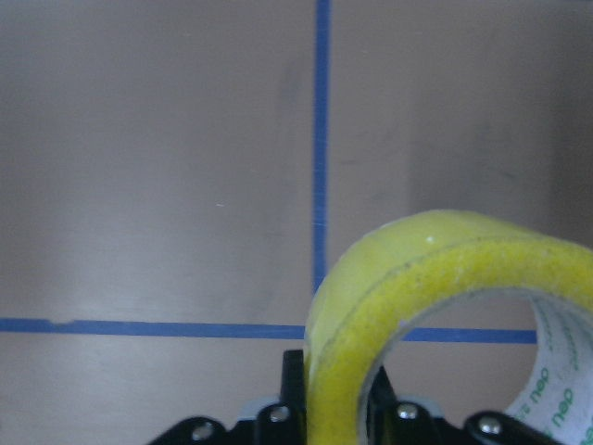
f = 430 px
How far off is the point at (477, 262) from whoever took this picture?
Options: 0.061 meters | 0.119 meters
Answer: 0.119 meters
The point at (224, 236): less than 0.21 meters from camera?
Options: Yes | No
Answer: No
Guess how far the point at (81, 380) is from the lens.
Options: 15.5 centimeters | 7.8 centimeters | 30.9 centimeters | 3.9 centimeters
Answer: 30.9 centimeters
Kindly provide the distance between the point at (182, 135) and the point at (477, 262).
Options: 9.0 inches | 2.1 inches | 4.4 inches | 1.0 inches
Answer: 9.0 inches
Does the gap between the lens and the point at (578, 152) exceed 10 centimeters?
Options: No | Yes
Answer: Yes
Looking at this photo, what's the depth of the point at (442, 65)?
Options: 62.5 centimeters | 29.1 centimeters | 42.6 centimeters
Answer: 29.1 centimeters
